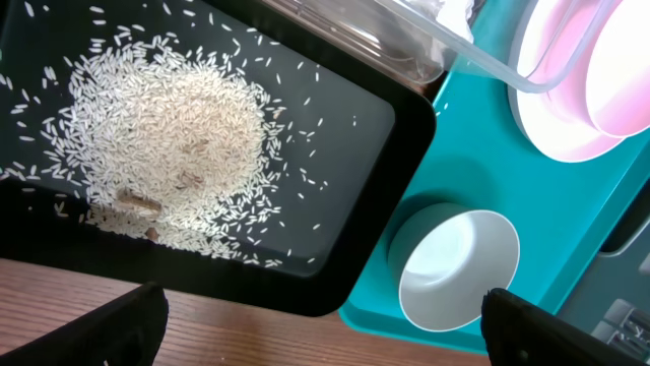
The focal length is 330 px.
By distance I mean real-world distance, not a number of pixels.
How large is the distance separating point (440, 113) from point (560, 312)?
31.4cm

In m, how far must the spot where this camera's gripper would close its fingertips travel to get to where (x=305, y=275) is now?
0.20

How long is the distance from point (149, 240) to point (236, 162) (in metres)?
0.09

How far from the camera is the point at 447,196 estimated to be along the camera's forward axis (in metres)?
0.31

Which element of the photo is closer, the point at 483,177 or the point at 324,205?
the point at 324,205

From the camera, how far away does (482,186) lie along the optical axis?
1.048 feet

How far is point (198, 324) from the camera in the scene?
11.16 inches

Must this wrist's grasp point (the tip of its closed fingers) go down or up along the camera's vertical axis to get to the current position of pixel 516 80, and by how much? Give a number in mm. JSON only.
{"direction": "up", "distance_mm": 86}

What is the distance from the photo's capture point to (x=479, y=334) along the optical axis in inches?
15.72

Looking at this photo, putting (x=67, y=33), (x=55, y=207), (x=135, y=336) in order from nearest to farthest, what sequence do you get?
(x=135, y=336)
(x=67, y=33)
(x=55, y=207)

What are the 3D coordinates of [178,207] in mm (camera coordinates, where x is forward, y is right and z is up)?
(239, -108, -18)

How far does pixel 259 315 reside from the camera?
298 mm

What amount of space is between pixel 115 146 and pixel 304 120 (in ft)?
0.42

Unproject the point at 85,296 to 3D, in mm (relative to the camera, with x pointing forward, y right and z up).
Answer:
(245, -181, -85)

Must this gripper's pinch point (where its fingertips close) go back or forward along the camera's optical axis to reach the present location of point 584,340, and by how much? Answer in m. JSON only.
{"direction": "back", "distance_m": 0.032}

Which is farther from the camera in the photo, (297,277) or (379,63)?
(297,277)

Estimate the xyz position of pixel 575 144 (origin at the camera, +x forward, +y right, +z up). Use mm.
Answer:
(319, 243, 38)

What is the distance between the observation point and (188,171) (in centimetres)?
23.2

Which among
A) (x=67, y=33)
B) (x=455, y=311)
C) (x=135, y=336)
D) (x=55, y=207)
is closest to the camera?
(x=135, y=336)

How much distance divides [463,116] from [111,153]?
0.27 metres

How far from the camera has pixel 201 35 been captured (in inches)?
8.19

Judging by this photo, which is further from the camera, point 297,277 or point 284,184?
point 297,277

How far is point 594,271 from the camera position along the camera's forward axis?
386 millimetres

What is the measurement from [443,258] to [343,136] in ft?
0.55

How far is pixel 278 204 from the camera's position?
0.26 metres

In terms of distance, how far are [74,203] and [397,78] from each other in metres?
0.25

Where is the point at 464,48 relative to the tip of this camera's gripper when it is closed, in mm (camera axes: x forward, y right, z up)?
(57, 65, 97)
